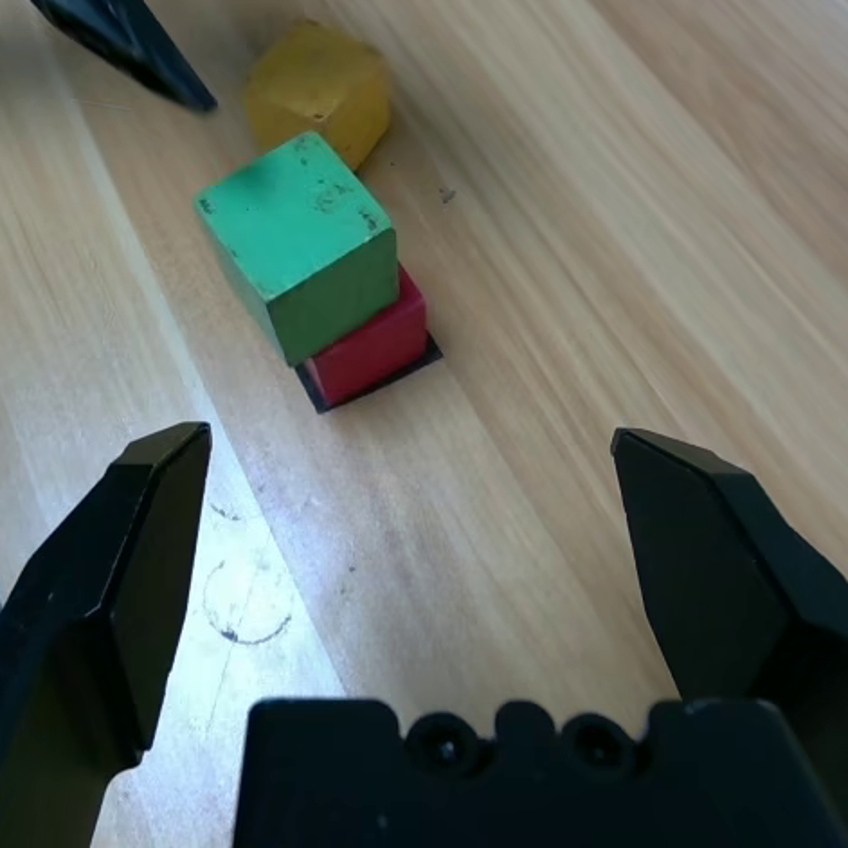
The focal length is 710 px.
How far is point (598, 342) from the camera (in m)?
0.25
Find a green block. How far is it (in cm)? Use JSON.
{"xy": [299, 242], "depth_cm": 18.8}
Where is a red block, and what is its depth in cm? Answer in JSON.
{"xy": [371, 344], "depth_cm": 22.7}
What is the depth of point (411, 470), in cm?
23.9
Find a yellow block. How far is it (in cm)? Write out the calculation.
Location: (317, 92)
Edges: (248, 77), (391, 107)
Span in pixels = √((391 − 248)² + (107 − 77)²) = 146 px
Physical span ≈ 5.7 cm
Depth = focal length × physical span / span in pixels = 710 × 5.7 / 146 = 27.7 cm
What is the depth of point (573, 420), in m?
0.24
